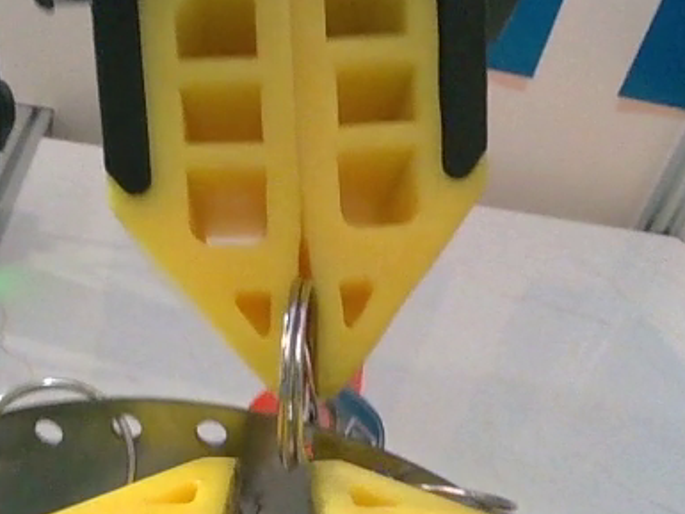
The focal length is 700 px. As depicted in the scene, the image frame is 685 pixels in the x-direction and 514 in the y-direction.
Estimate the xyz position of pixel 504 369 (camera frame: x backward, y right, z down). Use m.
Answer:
(-0.498, 0.110, 0.077)

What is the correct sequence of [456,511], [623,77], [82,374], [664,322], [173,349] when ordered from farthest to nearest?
[623,77] > [664,322] > [173,349] > [82,374] > [456,511]

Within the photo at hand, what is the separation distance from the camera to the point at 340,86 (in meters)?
0.094

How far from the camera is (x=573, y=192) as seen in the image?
861 millimetres

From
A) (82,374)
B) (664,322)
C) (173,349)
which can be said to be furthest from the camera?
(664,322)

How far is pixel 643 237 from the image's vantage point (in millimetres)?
812

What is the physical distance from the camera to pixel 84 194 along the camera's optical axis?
1.783ft

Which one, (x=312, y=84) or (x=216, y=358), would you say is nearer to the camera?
(x=312, y=84)

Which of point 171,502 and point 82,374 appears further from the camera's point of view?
point 82,374

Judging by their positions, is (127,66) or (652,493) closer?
(127,66)

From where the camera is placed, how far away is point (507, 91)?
772 millimetres

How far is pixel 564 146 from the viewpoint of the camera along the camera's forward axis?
2.706 feet

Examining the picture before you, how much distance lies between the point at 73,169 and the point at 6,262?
0.158 metres

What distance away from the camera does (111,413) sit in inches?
4.38

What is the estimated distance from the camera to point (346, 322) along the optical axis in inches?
3.83

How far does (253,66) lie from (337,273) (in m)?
0.029

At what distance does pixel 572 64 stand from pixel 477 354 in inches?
16.24

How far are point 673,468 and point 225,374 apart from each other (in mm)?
281

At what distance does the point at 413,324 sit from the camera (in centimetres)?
51.4

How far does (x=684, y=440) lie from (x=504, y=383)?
12.1 cm

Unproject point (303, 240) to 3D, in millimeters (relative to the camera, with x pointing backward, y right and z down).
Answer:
(-94, -5, -2)

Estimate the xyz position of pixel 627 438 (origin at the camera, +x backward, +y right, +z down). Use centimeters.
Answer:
(-46.8, 18.0, 11.5)

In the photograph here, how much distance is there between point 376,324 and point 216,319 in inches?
0.86
